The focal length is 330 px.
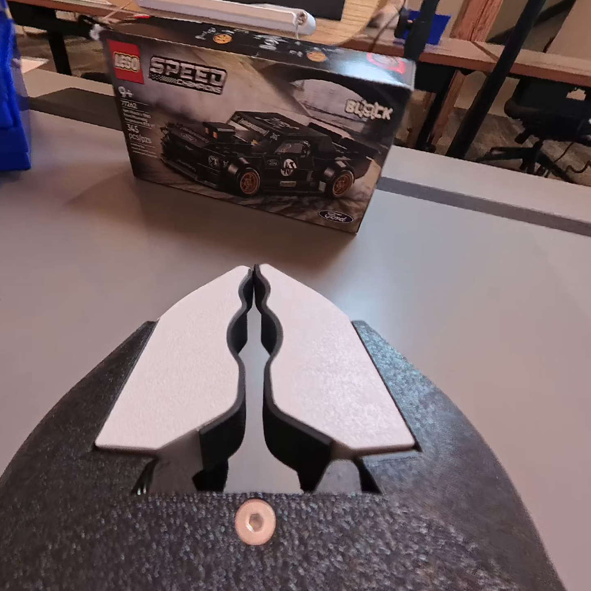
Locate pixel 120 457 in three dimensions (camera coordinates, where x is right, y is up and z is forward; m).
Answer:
(-0.033, -0.031, 0.060)

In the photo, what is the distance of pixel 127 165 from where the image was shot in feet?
1.265

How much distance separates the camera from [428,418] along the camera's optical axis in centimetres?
7.3

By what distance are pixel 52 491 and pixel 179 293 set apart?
20.9 cm

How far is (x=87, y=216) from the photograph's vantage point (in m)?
0.302

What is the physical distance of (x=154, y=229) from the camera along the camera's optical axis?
0.305m

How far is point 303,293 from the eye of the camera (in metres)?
0.110

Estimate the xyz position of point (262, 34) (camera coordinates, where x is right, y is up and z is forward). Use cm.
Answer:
(-2.9, 22.1, 27.5)

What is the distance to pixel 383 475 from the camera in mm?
62

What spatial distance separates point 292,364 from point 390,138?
25.9 cm

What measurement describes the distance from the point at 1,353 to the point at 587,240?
0.601 m

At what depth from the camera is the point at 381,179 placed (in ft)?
1.578

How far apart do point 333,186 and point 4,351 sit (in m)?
0.292

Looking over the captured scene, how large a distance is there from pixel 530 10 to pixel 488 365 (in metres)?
1.420

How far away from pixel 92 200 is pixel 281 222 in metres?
0.201

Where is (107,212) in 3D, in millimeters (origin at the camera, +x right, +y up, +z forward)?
(-190, 84, 311)

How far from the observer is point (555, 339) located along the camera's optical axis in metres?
0.301

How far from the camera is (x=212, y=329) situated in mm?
91
